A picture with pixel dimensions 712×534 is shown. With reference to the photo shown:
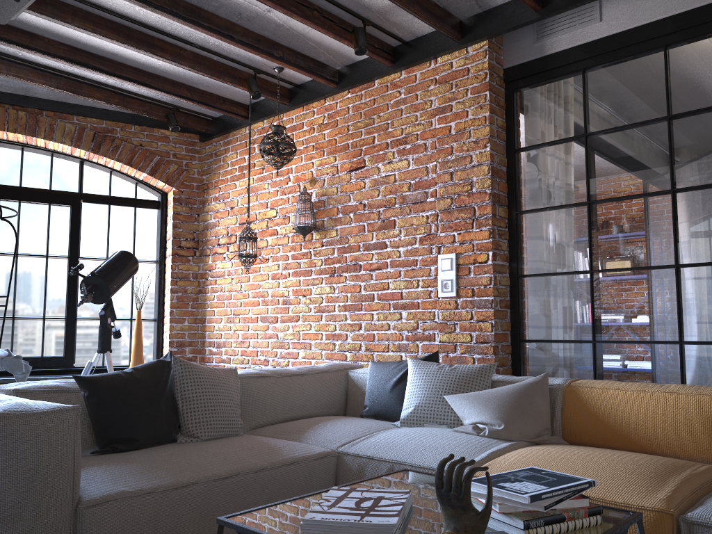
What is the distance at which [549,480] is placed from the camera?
4.96 ft

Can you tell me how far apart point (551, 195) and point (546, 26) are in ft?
3.38

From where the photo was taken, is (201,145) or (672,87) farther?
(201,145)

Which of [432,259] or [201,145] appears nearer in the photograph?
[432,259]

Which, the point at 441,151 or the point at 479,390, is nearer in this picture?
the point at 479,390

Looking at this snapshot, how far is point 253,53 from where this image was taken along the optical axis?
12.7 ft

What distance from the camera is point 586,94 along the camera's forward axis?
3.40 metres

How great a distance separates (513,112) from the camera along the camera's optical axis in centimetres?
369

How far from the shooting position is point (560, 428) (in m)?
2.77

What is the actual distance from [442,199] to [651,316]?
1336 mm

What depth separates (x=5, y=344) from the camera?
3749 cm

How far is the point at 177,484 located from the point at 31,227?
41751 millimetres

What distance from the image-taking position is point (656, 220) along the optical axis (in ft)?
10.2

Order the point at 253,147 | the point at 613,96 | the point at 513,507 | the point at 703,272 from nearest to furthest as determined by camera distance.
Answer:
1. the point at 513,507
2. the point at 703,272
3. the point at 613,96
4. the point at 253,147

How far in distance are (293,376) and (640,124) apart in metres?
2.29

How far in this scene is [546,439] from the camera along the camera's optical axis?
2600mm

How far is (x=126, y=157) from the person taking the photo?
523cm

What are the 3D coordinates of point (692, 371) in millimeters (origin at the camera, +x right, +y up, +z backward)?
(1608, -481, -2949)

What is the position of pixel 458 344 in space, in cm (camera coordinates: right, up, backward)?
(60, -43, -361)

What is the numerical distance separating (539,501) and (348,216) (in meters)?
3.07

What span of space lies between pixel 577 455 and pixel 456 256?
160 cm

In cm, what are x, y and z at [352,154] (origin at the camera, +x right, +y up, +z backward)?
(-2, 81, -429)

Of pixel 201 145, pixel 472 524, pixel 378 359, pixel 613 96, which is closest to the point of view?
pixel 472 524
